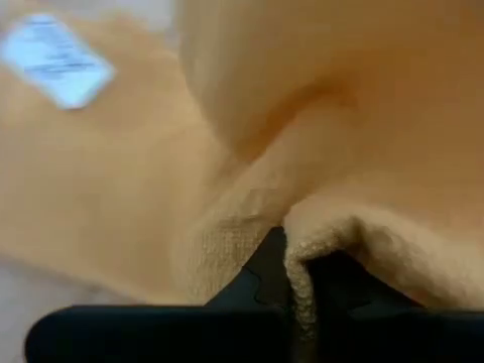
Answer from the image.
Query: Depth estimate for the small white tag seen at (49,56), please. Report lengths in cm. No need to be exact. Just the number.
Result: 21
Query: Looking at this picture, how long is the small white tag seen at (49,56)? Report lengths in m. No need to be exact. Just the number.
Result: 0.07
